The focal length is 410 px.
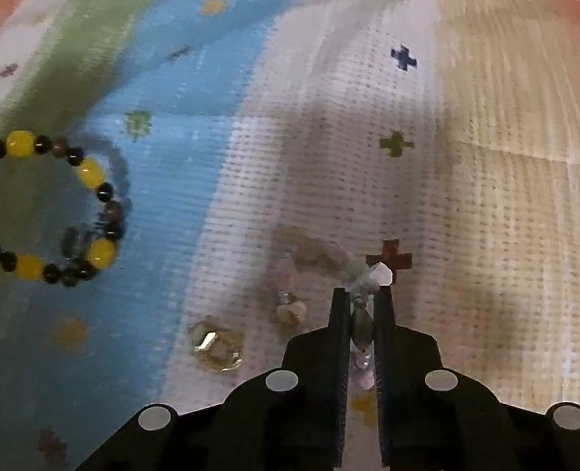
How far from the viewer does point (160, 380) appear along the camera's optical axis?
0.532ft

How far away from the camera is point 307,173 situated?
7.34 inches

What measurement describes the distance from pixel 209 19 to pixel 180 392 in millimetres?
229

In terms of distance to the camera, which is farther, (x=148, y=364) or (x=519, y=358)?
(x=148, y=364)

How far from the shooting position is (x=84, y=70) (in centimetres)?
25.2

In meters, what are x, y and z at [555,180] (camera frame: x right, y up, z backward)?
(0.125, 0.025, -0.165)

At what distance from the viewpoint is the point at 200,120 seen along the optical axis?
21.0cm

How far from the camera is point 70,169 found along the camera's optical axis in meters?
0.22

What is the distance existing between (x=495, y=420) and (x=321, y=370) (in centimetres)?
3.9

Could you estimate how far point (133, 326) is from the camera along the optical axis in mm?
174

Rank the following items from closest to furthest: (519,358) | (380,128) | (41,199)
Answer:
(519,358) → (380,128) → (41,199)

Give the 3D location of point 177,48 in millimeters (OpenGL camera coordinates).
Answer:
(-78, 119, -242)

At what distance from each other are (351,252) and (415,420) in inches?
4.00

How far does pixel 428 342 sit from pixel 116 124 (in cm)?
20.7

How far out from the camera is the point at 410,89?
0.20 meters

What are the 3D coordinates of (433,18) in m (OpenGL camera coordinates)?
(0.084, 0.133, -0.215)

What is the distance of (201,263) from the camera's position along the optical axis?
0.18 m

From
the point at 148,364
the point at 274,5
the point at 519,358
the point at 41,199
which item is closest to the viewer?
the point at 519,358

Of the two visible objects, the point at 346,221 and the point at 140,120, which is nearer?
the point at 346,221

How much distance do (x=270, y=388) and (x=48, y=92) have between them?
27.8 cm

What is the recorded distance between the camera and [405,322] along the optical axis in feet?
0.50

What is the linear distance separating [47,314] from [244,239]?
115mm

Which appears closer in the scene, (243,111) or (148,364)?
(148,364)
